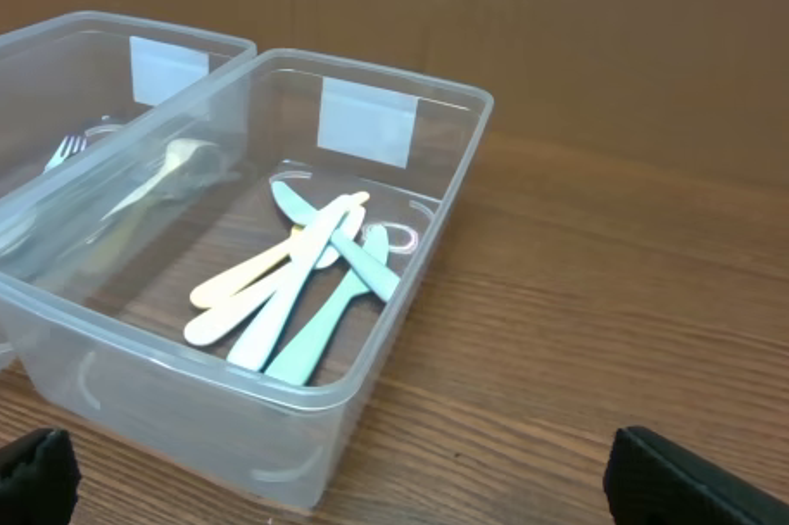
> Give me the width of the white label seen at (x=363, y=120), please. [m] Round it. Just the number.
0.08
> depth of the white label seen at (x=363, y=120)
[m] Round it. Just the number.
0.46
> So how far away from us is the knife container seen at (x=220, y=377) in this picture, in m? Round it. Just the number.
0.19
